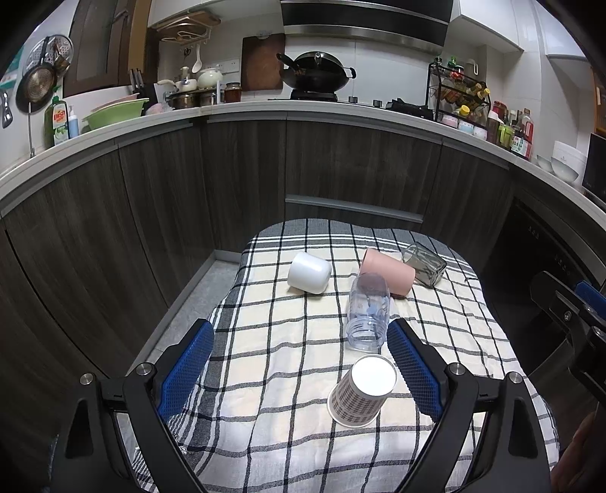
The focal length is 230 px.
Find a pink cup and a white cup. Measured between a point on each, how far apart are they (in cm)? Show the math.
Pink cup: pixel (398, 274), depth: about 40.6 cm
White cup: pixel (308, 272), depth: about 40.1 cm
Difference across the image: about 16.9 cm
Depth difference = 40.6 - 40.1 = 0.5 cm
Distance = sqrt(difference across the image^2 + depth difference^2) = sqrt(16.9^2 + 0.5^2) = 16.9 cm
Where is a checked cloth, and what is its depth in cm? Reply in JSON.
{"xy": [255, 427], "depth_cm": 22.9}
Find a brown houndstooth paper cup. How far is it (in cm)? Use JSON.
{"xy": [356, 399], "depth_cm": 20.2}
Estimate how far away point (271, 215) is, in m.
1.017
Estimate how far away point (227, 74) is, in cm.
108.5
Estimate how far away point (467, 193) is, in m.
0.755
